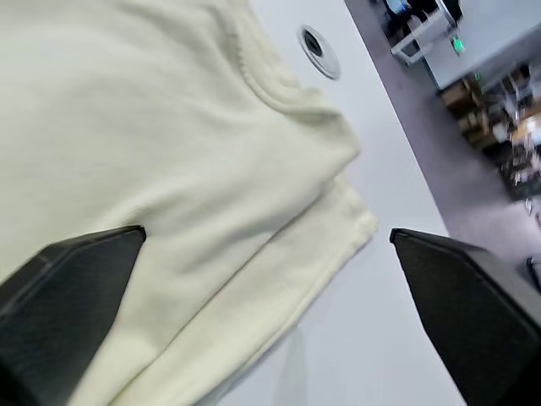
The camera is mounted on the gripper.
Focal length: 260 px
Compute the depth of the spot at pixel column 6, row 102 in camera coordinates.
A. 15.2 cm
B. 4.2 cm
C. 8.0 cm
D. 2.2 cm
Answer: C.
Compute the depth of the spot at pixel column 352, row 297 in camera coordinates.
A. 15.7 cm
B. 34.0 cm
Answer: A.
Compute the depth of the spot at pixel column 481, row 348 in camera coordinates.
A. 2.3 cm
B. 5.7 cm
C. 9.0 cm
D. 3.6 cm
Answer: B.
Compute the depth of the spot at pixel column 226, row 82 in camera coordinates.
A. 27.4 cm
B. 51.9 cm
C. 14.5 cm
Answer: C.
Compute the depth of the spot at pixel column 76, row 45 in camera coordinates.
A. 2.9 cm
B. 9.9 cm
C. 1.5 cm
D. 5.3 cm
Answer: B.
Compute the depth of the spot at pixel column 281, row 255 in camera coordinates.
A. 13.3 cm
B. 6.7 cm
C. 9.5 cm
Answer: A.
